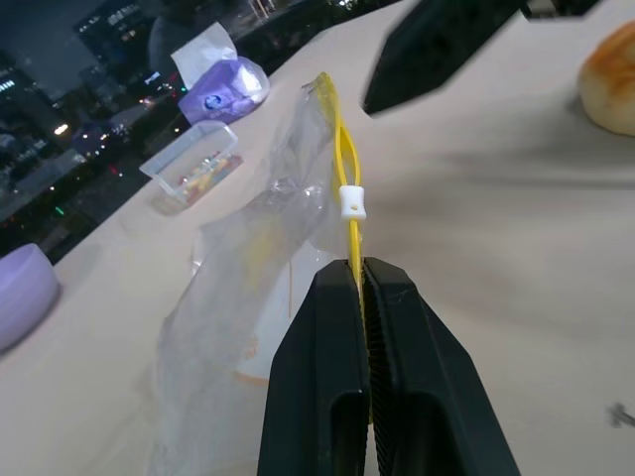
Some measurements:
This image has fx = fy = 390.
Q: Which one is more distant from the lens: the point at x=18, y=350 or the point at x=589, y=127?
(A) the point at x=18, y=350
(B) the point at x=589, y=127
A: (A)
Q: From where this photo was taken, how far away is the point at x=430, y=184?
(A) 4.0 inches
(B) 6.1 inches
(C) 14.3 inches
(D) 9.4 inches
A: (D)
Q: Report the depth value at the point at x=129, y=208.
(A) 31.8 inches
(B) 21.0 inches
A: (B)
